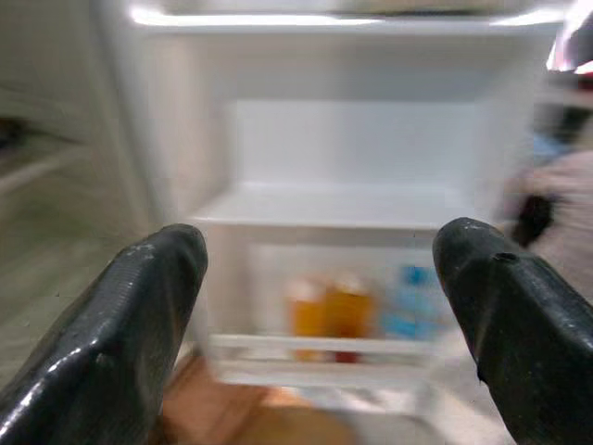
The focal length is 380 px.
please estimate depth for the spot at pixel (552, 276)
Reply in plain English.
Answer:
The camera is 7.1 cm from the spot at pixel (552, 276).
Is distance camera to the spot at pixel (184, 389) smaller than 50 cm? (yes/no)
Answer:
no
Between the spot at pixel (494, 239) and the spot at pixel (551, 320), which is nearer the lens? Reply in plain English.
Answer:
The spot at pixel (551, 320), it seems.
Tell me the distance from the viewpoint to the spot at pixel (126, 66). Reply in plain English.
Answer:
Roughly 38.8 cm from the viewpoint.
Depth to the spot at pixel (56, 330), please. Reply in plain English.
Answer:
The spot at pixel (56, 330) sits about 6.1 cm away.
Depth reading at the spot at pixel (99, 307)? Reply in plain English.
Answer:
The camera is 6.1 cm from the spot at pixel (99, 307).
